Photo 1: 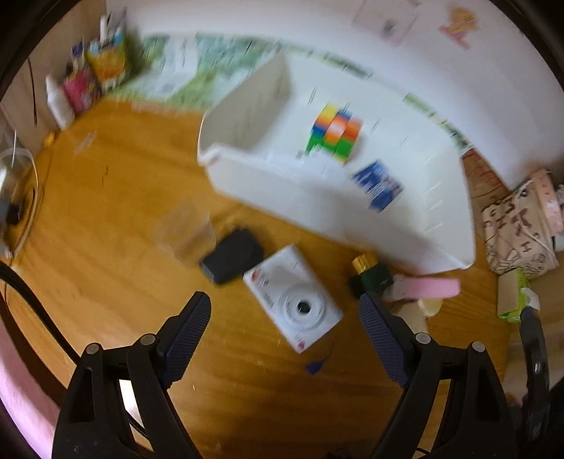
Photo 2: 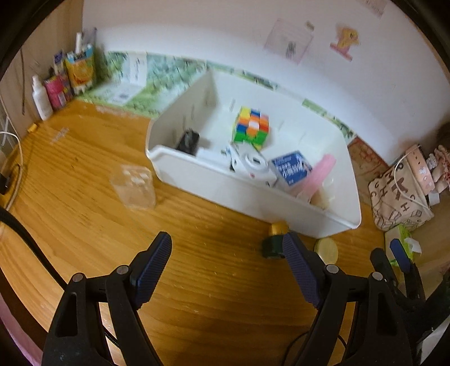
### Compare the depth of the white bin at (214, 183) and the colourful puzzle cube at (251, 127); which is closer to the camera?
the white bin

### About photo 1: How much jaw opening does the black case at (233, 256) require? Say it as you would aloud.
four centimetres

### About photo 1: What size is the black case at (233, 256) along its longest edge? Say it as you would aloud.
six centimetres

